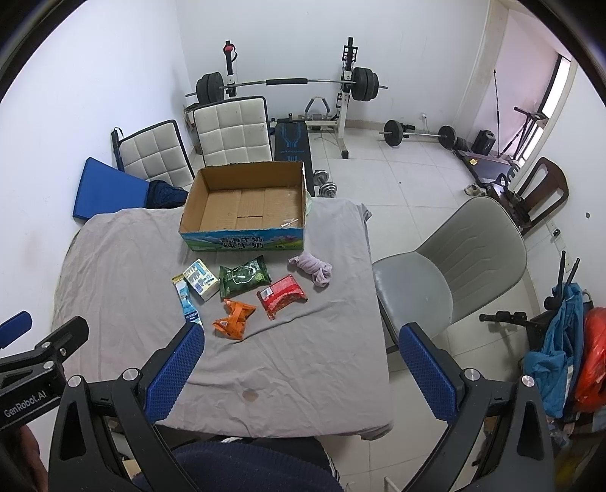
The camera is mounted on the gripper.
viewer distance to the grey cloth at x=125, y=265 ... 61.6cm
depth offset the grey chair at x=455, y=265 relative to the orange crumpled packet at x=234, y=318 ... 33.0cm
distance from camera to the surface at x=472, y=145 ... 221.0cm
camera-to-green wipes pack at x=244, y=280 distance ... 59.0cm
the light blue sachet at x=186, y=299 camera range ... 56.0cm
range to the rolled lilac cloth at x=313, y=270 ... 61.2cm
closest between the surface at x=148, y=182 and the red packet at x=282, y=296 ... the red packet at x=282, y=296
